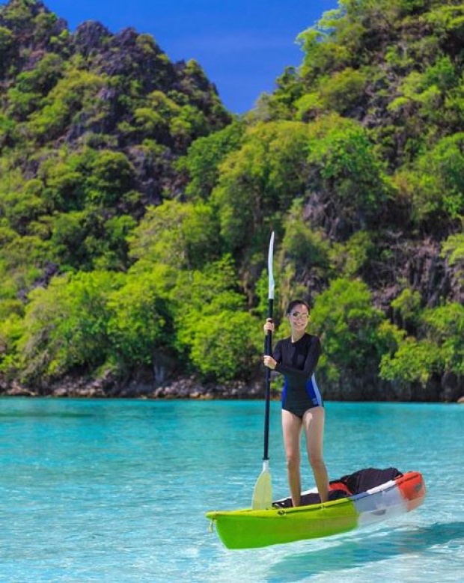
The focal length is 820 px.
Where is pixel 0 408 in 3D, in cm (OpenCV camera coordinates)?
(-1021, 518, 3597)

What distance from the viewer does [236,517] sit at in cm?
761

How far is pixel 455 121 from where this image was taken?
53156mm

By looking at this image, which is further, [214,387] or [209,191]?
[209,191]

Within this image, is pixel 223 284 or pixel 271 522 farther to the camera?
pixel 223 284

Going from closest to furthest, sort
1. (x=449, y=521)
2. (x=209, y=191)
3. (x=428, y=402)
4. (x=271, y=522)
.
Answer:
1. (x=271, y=522)
2. (x=449, y=521)
3. (x=428, y=402)
4. (x=209, y=191)

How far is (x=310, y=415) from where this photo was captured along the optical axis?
8195 mm

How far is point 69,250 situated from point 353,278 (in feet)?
83.9

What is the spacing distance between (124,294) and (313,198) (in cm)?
1350

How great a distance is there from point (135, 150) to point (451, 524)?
64.8 meters

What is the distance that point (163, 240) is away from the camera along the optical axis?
191 feet

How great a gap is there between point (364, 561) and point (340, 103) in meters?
52.9

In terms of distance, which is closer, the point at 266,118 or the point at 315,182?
the point at 315,182

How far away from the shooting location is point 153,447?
1859 centimetres

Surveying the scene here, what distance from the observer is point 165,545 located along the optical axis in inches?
332

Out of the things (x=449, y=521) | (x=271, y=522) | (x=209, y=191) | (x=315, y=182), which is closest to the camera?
(x=271, y=522)

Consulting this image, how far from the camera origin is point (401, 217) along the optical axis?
51.2m

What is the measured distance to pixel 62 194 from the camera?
70.0m

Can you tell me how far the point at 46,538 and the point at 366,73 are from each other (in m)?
54.6

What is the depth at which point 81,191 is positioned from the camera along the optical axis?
6975cm

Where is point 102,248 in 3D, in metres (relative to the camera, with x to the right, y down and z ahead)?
(-10.30, -3.39, 64.75)

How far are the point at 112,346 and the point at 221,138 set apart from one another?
65.7ft

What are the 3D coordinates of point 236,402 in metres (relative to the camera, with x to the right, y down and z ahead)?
(0.22, 6.05, 44.53)
